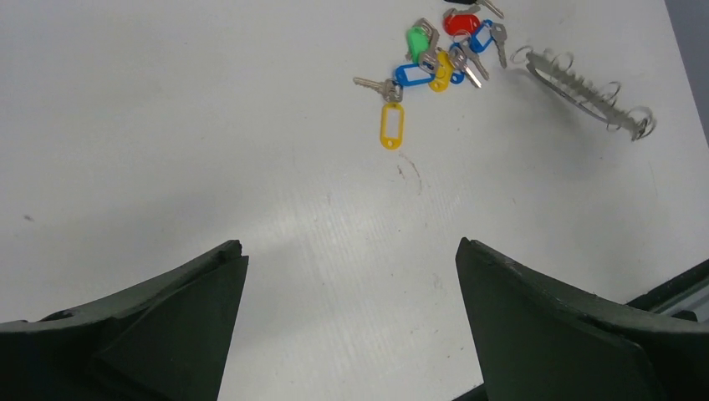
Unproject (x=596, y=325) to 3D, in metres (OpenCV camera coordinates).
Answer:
(0.044, 0.022, 0.066)

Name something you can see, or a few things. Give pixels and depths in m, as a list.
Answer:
- key [392,90]: 0.372 m

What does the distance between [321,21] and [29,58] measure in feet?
0.81

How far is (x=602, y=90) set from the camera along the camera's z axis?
0.46m

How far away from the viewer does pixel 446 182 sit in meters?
0.38

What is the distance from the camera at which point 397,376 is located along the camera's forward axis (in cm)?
34.6

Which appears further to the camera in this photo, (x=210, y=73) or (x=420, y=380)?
(x=420, y=380)

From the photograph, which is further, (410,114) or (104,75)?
(410,114)

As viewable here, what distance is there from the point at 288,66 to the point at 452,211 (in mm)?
220

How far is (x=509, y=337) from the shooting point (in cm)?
9.9

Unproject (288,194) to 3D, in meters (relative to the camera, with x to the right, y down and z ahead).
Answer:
(-0.066, -0.009, 0.335)

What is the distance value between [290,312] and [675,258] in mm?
500

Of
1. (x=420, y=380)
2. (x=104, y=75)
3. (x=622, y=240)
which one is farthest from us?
(x=622, y=240)

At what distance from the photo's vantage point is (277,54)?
13.59 inches

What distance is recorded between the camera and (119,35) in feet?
1.01

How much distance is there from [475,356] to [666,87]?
460mm

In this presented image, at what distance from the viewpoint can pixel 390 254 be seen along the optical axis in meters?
0.36

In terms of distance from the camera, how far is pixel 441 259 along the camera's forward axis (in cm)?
37.1
